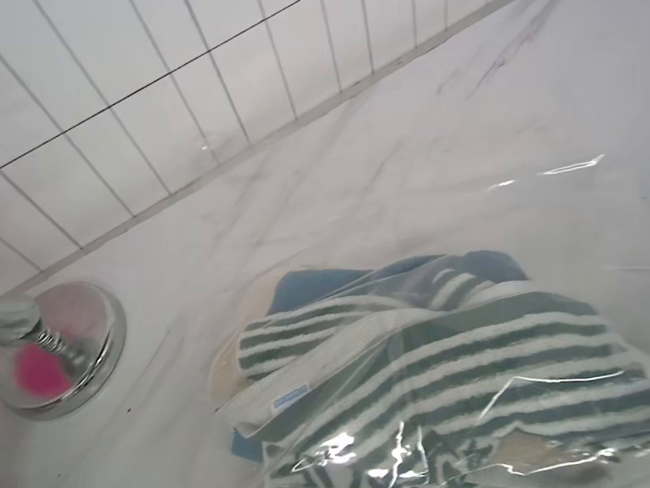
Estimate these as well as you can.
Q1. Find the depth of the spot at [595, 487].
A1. 37.6 cm

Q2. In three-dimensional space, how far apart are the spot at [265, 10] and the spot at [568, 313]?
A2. 45.2 cm

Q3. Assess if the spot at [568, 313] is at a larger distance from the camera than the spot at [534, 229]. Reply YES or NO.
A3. NO

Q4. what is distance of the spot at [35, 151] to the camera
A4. 54.7 cm

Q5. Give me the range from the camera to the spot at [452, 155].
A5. 56.6 cm

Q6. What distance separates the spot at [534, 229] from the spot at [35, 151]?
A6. 56.1 cm

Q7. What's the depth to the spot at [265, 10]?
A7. 56.3 cm

